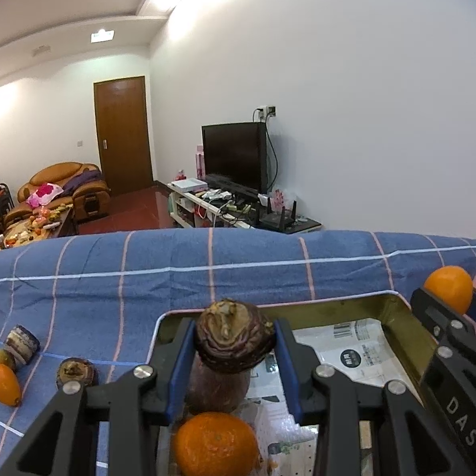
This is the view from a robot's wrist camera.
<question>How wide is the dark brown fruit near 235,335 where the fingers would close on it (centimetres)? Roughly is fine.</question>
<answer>4 cm</answer>
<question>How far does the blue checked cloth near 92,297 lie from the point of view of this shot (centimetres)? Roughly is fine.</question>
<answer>22 cm</answer>
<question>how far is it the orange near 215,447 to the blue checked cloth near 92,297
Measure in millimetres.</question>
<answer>188 mm</answer>
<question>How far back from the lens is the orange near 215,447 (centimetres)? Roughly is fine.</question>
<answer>10 cm</answer>
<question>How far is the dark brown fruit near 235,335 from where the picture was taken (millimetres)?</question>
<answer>102 mm</answer>
